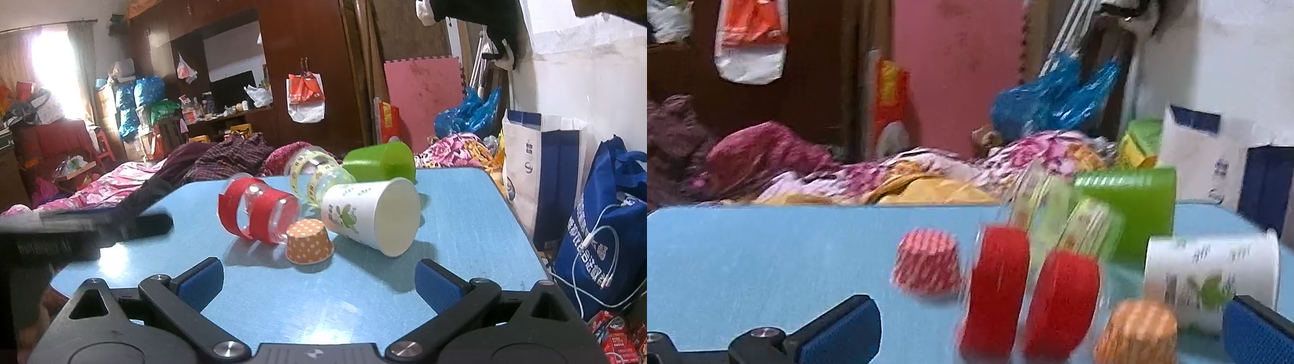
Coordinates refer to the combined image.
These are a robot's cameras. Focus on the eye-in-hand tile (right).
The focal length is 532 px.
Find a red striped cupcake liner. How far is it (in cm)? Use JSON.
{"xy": [928, 262], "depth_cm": 32.3}
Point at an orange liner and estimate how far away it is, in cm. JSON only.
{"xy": [1138, 340], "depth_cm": 26.2}
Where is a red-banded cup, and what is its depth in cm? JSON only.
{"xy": [1062, 305], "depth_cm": 25.6}
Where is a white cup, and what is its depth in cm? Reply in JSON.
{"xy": [1214, 269], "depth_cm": 28.9}
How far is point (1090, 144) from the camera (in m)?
1.337
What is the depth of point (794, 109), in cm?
215.0
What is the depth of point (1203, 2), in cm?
126.4
